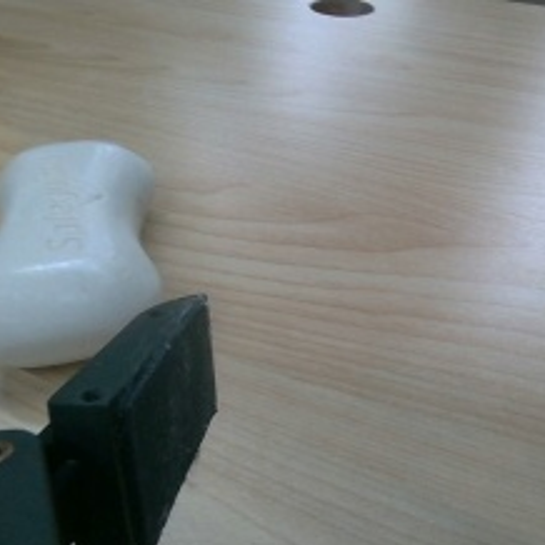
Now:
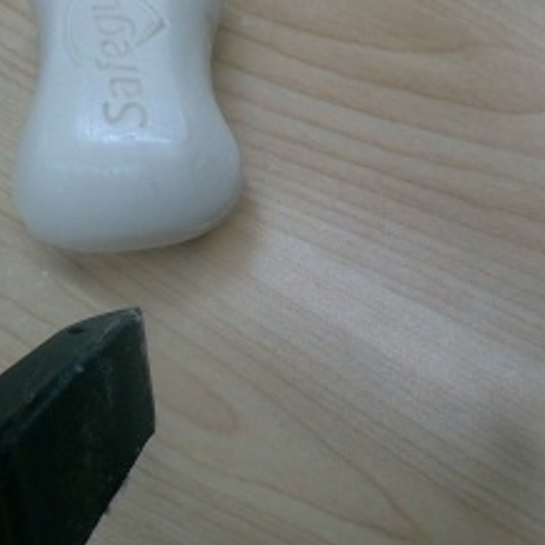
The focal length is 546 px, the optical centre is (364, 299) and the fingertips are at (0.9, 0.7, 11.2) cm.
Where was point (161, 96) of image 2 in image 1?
[96, 232]
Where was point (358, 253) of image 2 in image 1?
[267, 356]
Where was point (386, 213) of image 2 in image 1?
[291, 325]
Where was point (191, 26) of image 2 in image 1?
[124, 200]
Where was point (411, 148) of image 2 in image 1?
[308, 281]
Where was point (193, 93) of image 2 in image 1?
[123, 235]
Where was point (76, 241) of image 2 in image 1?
[8, 349]
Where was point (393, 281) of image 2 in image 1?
[300, 372]
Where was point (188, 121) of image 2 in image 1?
[117, 246]
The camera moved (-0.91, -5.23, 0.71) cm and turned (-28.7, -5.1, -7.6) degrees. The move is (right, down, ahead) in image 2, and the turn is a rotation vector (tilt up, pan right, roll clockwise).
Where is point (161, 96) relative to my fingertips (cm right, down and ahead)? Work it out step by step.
Same point in image 1: (96, 232)
Lens distortion: small
With the camera's turn undone = (96, 232) rotated by (28.7, 5.1, 7.6) degrees = (134, -125)
Shift in y = -125 - 96 = -221 px
Pixels from centre = -125 - 299 = -424 px
Depth = (focal length · move down - pixels from centre · move ahead) / shift = (546 · (-5.23) - (-424) · 0.71) / (-221) = (-2855.58 - (-301.04)) / (-221) = -2554.54 / (-221) = 11.6 cm
Right of the camera = (x - centre x) · depth / focal length = (161 - 364) · 11.6 / 546 = -4.3 cm
Down from the camera = (y - centre y) · depth / focal length = (96 - 299) · 11.6 / 546 = -4.3 cm
Offset = (right, down, depth) - fingertips = (-4.3, -4.3, 11.6) - (0.9, 0.7, 11.2) = (-5.2, -5.0, 0.4) cm
Between the fingers? no
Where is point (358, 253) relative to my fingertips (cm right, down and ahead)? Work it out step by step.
Same point in image 1: (267, 356)
Lens distortion: small
With the camera's turn undone = (267, 356) rotated by (28.7, 5.1, 7.6) degrees = (324, 60)
Shift in y = 60 - 253 = -193 px
Pixels from centre = 60 - 299 = -239 px
Depth = (focal length · move down - pixels from centre · move ahead) / shift = (546 · (-5.23) - (-239) · 0.71) / (-193) = (-2855.58 - (-169.69)) / (-193) = -2685.89 / (-193) = 13.9 cm
Right of the camera = (x - centre x) · depth / focal length = (358 - 364) · 13.9 / 546 = -0.2 cm
Down from the camera = (y - centre y) · depth / focal length = (253 - 299) · 13.9 / 546 = -1.2 cm
Offset = (right, down, depth) - fingertips = (-0.2, -1.2, 13.9) - (0.9, 0.7, 11.2) = (-1.1, -1.9, 2.7) cm
Between the fingers? no
